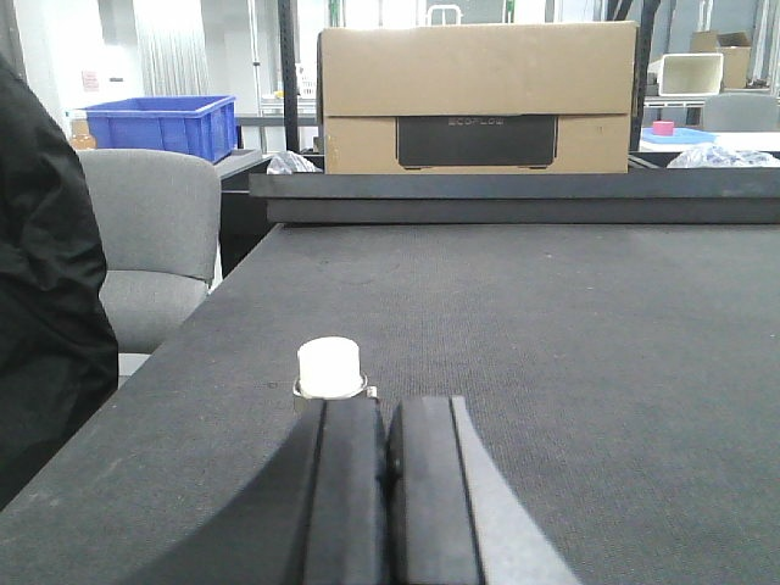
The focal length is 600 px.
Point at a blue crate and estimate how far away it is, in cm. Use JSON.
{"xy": [165, 122], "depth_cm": 169.4}
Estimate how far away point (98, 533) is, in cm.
32.4
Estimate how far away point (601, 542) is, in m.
0.305
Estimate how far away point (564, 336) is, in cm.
53.1
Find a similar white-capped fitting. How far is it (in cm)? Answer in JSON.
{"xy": [330, 369], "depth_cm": 35.5}
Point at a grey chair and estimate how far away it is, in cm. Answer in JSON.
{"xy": [152, 233], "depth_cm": 134.1}
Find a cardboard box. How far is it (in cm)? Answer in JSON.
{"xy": [478, 73], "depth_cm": 91.3}
